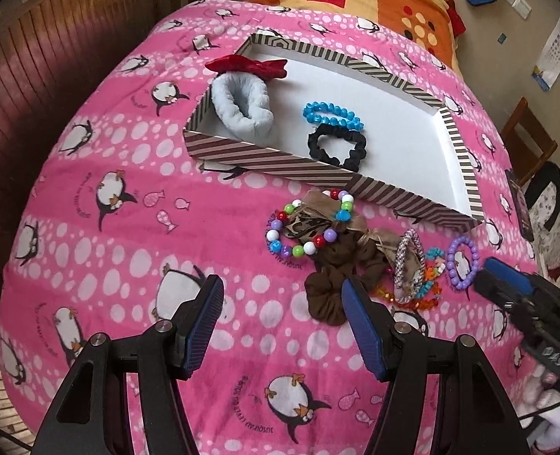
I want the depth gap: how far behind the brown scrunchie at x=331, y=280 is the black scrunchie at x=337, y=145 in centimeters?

7.2 centimetres

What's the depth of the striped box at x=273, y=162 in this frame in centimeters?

19.3 centimetres

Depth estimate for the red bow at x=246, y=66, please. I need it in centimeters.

18.9 centimetres

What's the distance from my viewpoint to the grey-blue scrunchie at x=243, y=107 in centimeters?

20.7 centimetres

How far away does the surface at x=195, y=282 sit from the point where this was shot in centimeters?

16.7 centimetres

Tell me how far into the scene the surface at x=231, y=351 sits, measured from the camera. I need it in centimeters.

15.4 centimetres

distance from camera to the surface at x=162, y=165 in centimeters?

19.8 centimetres

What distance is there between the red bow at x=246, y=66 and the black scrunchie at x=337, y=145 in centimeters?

12.6 centimetres

